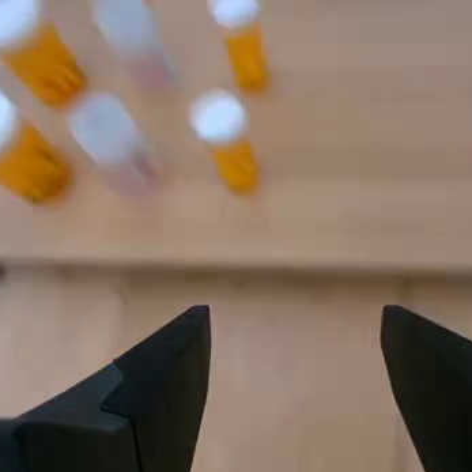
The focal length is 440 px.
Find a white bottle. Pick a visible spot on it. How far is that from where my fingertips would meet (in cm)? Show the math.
Where the fingertips would meet: at (294, 325), depth ≈ 11.0 cm
White bottle: at (128, 27), depth ≈ 26.3 cm
Forward = object depth − fingertip depth = 26.3 − 11.0 = 15.3 cm
Right of the fingertips ≈ -8.5 cm
Down from the fingertips ≈ -15.2 cm
Straight-line distance = √(forward² + right² + down²) = √(15.3² + (-8.5)² + (-15.2)²) = 23.2 cm
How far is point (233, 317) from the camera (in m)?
0.295
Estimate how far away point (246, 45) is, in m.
0.262
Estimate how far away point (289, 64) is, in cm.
30.5
